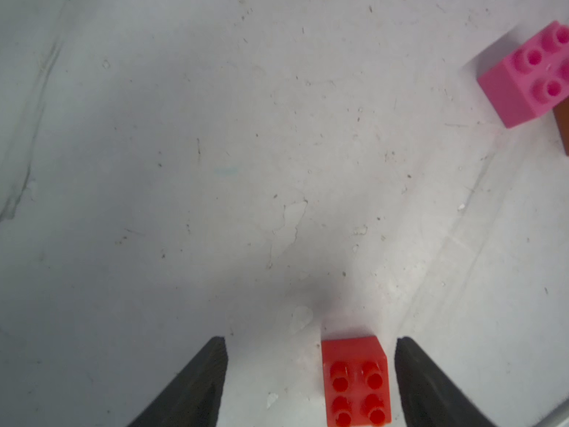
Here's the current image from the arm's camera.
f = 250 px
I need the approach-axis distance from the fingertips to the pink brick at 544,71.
Approximately 7.1 centimetres.
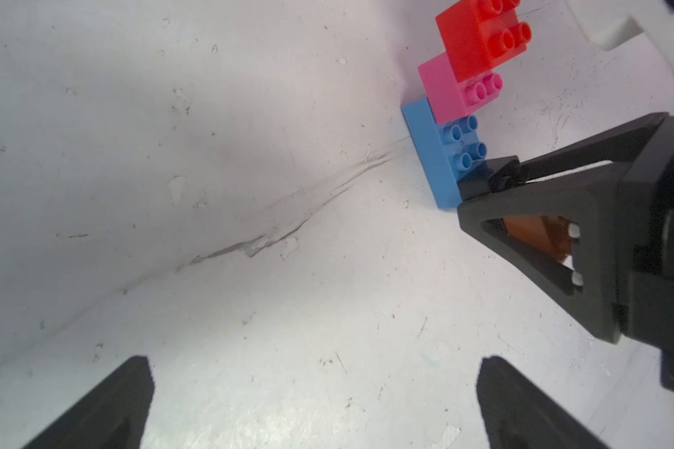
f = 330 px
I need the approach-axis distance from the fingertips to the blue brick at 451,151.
Approximately 11.8 centimetres.
